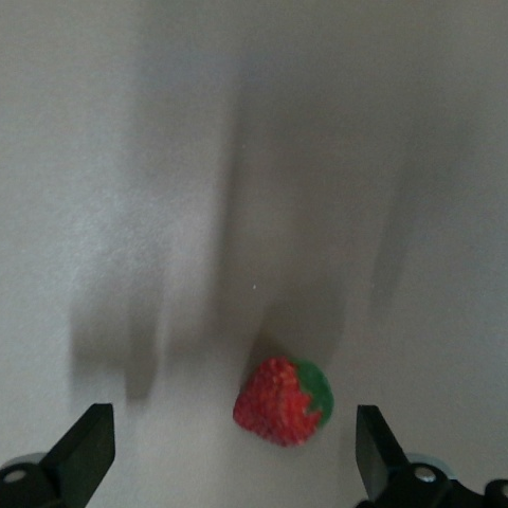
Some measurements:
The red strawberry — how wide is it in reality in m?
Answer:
0.035 m.
